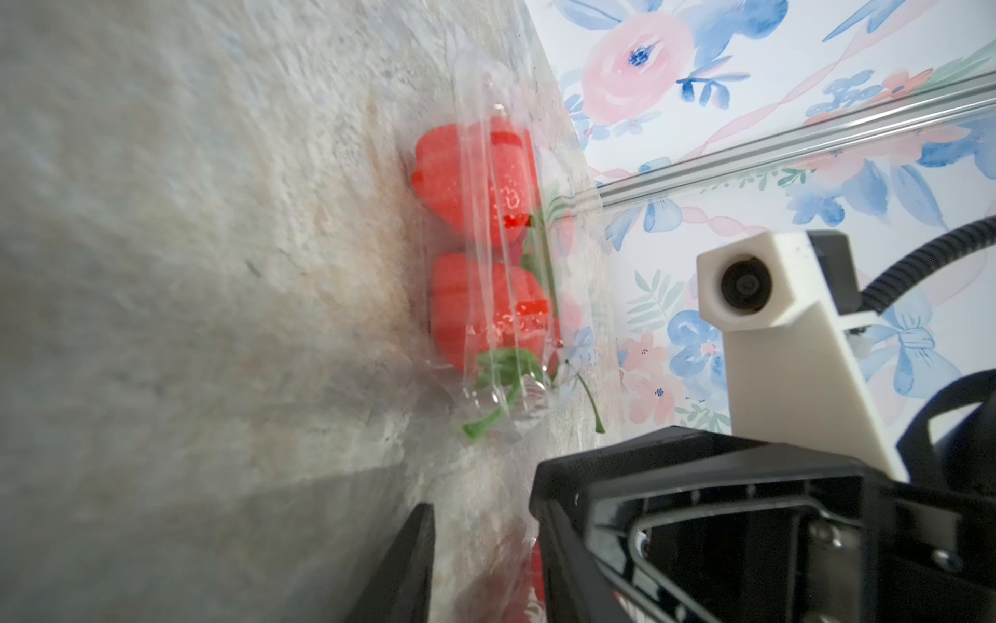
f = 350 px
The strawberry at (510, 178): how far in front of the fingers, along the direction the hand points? Looks like 5.0 centimeters.
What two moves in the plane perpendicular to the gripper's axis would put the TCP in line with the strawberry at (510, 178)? Go 0.6 centimeters to the right and 7.6 centimeters up.
